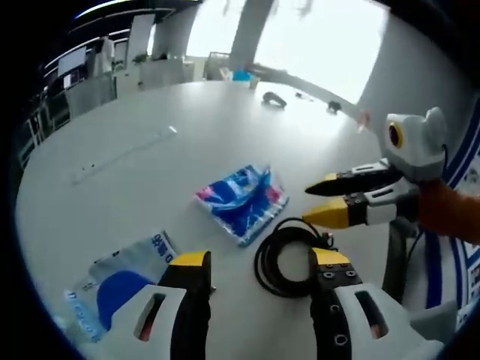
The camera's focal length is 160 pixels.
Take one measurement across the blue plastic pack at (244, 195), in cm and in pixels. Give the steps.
Real span ≈ 10.7 cm
Opposite edges: (228, 176), (268, 224)
Span in pixels = √((268 - 228)² + (224 - 176)²) = 62 px
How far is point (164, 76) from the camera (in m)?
0.99
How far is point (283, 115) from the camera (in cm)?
63.9
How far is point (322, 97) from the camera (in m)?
1.79
